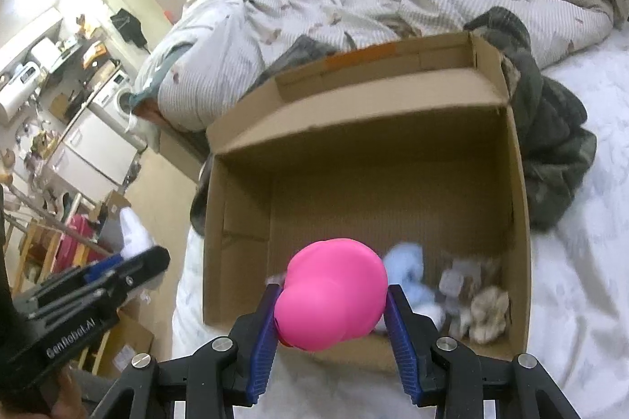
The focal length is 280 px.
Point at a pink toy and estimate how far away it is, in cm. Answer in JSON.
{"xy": [331, 301], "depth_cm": 9.4}
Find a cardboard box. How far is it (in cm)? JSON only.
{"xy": [383, 146], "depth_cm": 24.8}
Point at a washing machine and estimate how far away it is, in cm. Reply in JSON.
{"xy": [112, 97], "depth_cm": 188.8}
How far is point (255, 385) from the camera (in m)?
0.066
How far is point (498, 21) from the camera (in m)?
0.186
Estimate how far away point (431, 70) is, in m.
0.298
